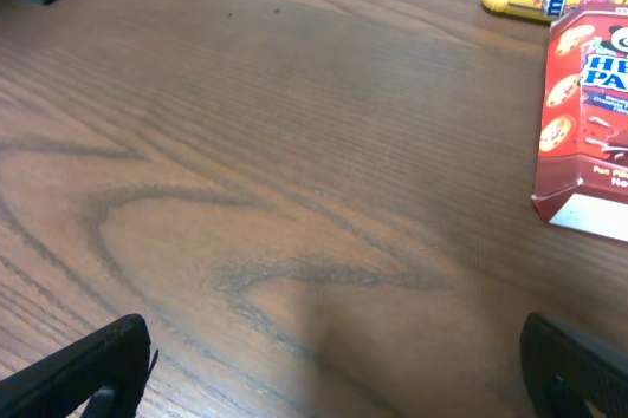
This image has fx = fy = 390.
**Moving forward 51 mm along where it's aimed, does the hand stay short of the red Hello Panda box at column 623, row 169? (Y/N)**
Y

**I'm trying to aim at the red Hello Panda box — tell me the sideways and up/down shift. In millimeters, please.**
It needs 132 mm right and 14 mm up.

